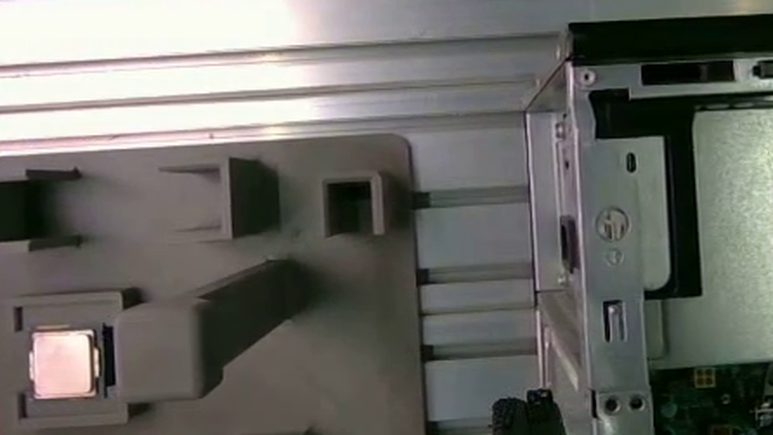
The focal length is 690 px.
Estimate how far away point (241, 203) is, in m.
0.327
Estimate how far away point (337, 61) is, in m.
0.362
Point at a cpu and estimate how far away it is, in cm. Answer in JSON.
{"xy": [70, 363], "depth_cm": 33.5}
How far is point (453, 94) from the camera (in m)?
0.363
